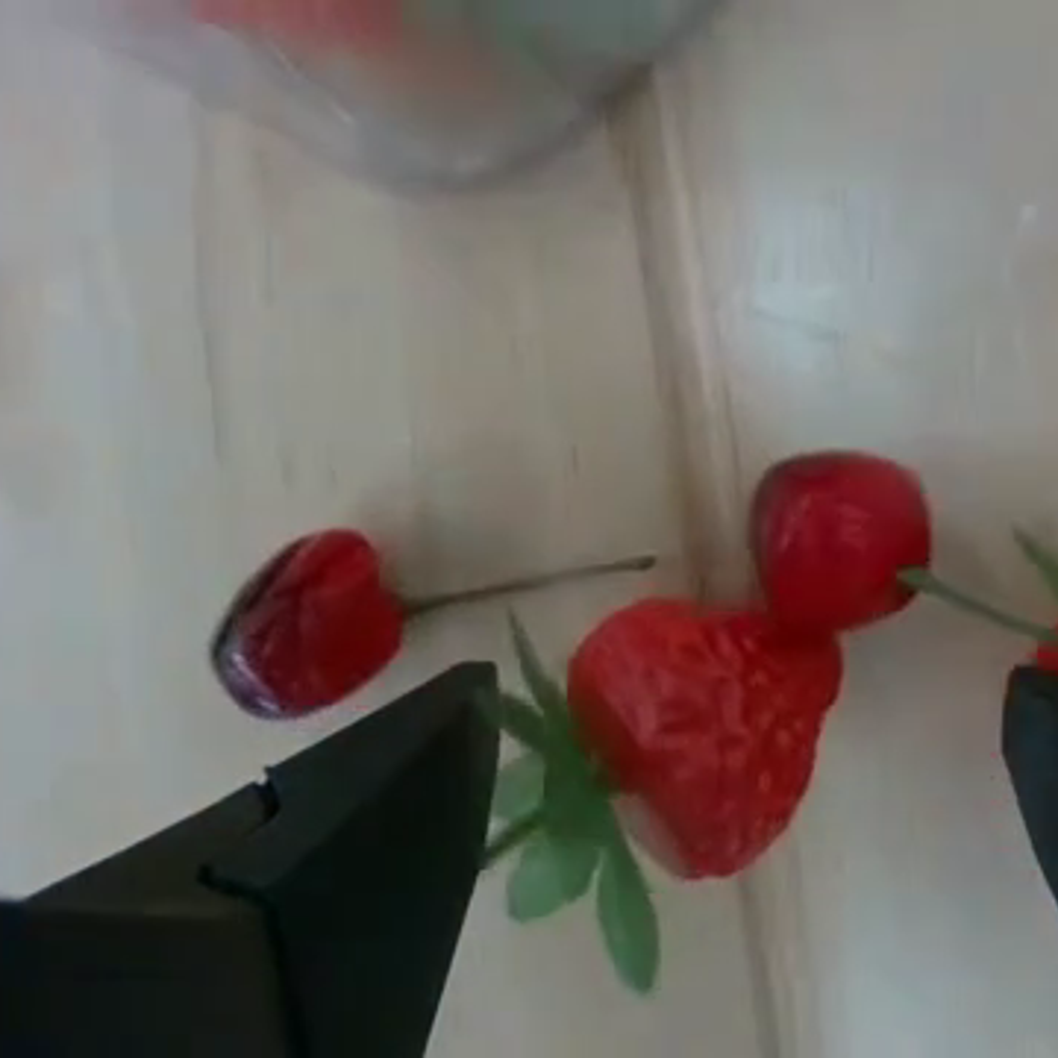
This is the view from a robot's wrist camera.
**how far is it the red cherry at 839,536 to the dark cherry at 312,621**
Measured in 3D, the distance from the red cherry at 839,536 to the dark cherry at 312,621 is 6.2 centimetres.

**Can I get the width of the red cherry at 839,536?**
To grasp the red cherry at 839,536, the gripper must open about 2.1 centimetres.

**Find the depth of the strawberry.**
Relative to the camera, the strawberry sits at a depth of 10.8 centimetres.

